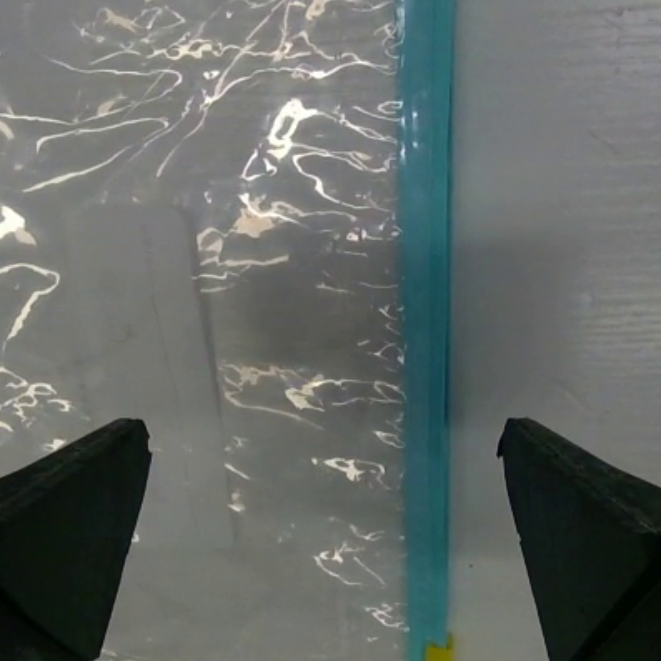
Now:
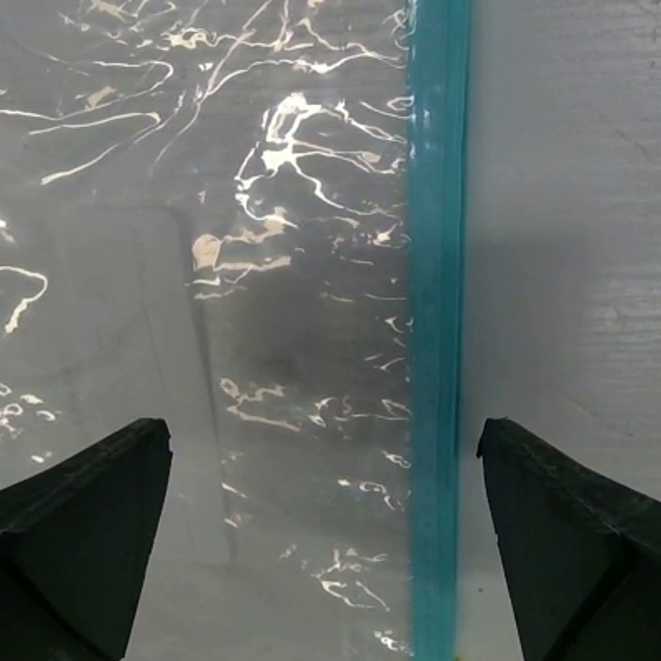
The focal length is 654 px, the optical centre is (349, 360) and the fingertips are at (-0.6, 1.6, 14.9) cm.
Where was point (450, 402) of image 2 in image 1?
[440, 384]
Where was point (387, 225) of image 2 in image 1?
[380, 219]
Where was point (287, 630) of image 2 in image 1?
[287, 609]
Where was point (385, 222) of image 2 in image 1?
[378, 216]
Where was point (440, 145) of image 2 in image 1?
[427, 145]
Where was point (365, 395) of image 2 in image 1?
[360, 379]
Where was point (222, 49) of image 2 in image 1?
[227, 58]
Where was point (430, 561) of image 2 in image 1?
[423, 538]
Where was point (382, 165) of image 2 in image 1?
[374, 164]
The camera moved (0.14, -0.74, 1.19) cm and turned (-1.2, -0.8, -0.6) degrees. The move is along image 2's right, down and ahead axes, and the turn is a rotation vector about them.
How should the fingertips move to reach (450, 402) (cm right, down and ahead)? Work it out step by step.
Same point in image 1: (440, 384)
Lens distortion: small
With the camera's turn undone = (440, 384) rotated by (1.2, 0.8, 0.6) degrees = (449, 371)
Parallax in y = 371 − 402 = -31 px
Pixels from centre = 371 − 360 = 11 px
Depth = (focal length × move down − pixels from centre × move ahead) ÷ parallax = (654 × (-0.74) − 11 × 1.19) ÷ (-31) = (-483.96 − 13.09) ÷ (-31) = -497.05 ÷ (-31) = 16.0 cm
Right of the camera = (x − centre x) × depth ÷ focal length = (450 − 349) × 16.0 ÷ 654 = 2.5 cm
Down from the camera = (y − centre y) × depth ÷ focal length = (402 − 360) × 16.0 ÷ 654 = 1.0 cm
From the fingertips = (right, down, depth) − fingertips = (2.5, 1.0, 16.0) − (-0.6, 1.6, 14.9) = (3.1, -0.6, 1.1) cm
Is that point where the fingertips would close? maybe
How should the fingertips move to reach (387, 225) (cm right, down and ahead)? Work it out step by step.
Same point in image 1: (380, 219)
Lens distortion: small
With the camera's turn undone = (380, 219) rotated by (1.2, 0.8, 0.6) degrees = (391, 205)
Parallax in y = 205 − 225 = -20 px
Pixels from centre = 205 − 360 = -155 px
Depth = (focal length × move down − pixels from centre × move ahead) ÷ parallax = (654 × (-0.74) − (-155) × 1.19) ÷ (-20) = (-483.96 − (-184.45)) ÷ (-20) = -299.51 ÷ (-20) = 15.0 cm
Right of the camera = (x − centre x) × depth ÷ focal length = (387 − 349) × 15.0 ÷ 654 = 0.9 cm
Down from the camera = (y − centre y) × depth ÷ focal length = (225 − 360) × 15.0 ÷ 654 = -3.1 cm
From the fingertips = (right, down, depth) − fingertips = (0.9, -3.1, 15.0) − (-0.6, 1.6, 14.9) = (1.5, -4.7, 0.1) cm
Is that point where the fingertips would close? no
